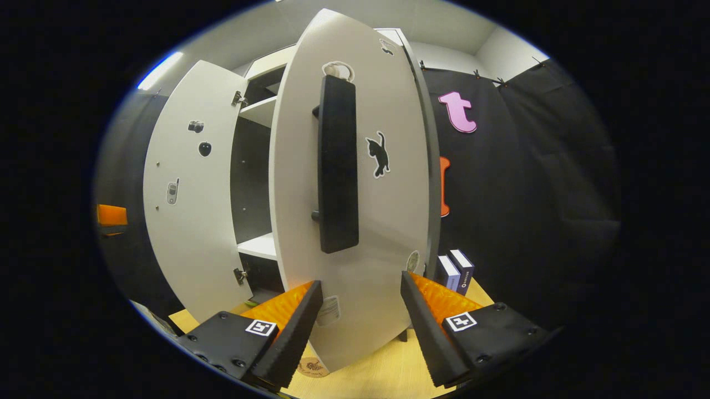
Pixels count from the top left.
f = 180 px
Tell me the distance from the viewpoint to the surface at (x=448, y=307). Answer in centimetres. 7.8 centimetres
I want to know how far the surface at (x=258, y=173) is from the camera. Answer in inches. 22.0 inches
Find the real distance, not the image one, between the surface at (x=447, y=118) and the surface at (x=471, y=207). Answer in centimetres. 54.8 centimetres
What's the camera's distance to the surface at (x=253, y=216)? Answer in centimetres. 53.5 centimetres
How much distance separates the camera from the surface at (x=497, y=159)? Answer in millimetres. 703 millimetres
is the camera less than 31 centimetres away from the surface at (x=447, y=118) no
